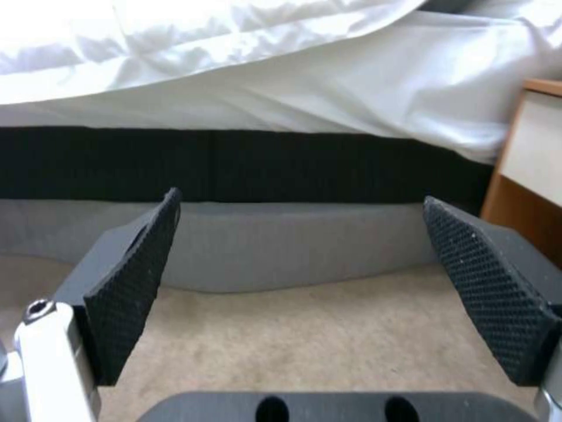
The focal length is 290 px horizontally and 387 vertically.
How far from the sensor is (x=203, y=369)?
1.802 ft

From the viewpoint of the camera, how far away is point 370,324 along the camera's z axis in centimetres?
65.9

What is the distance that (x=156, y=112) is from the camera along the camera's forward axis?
0.527 metres

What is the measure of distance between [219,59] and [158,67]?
0.102 meters

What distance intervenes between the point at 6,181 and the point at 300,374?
65.6 cm

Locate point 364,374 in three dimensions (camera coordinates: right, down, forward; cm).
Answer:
(16.1, 24.3, 56.0)

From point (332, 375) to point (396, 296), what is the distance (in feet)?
0.919

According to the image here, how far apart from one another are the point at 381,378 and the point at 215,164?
0.469 meters

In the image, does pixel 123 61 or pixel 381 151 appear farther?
pixel 381 151

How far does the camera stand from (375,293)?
2.427 feet

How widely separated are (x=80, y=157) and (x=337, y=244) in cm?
57.8

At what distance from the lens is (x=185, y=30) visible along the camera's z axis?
1.482 ft

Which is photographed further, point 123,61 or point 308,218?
point 308,218

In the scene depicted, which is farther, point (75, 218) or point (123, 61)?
point (75, 218)

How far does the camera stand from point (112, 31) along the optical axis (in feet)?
1.463

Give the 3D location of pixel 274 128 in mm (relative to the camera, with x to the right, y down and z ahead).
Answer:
(-17, -125, 580)

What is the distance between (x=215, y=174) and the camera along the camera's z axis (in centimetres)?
61.2

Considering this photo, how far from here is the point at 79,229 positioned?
65.9 cm

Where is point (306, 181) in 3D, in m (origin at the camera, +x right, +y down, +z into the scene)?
(0.054, -0.049, 0.647)

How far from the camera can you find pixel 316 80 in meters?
0.547

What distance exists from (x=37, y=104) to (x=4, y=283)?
1.324 ft
